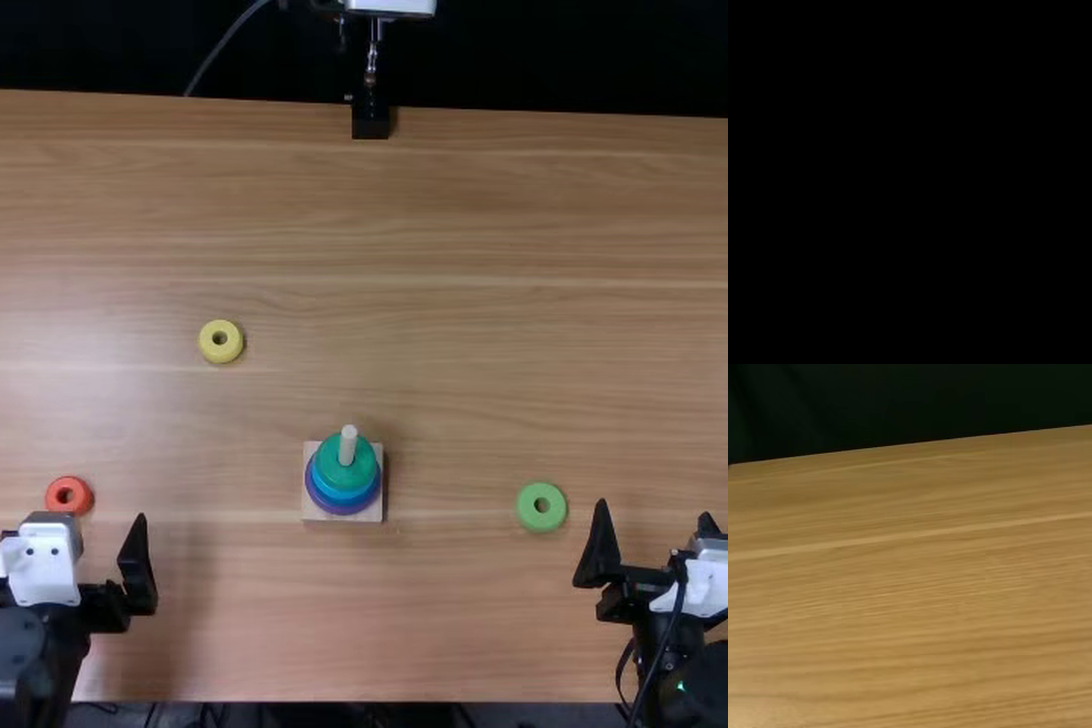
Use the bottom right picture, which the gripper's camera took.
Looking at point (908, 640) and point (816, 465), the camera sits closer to point (908, 640).
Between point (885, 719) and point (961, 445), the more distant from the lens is point (961, 445).
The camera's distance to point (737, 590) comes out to thirty-seven centimetres.
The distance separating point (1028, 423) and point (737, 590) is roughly fifty-three centimetres.
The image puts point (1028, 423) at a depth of seventy centimetres.
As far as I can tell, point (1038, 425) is seventy centimetres from the camera.
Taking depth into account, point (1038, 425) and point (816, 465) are thirty-six centimetres apart.
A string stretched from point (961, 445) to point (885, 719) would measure forty-two centimetres.
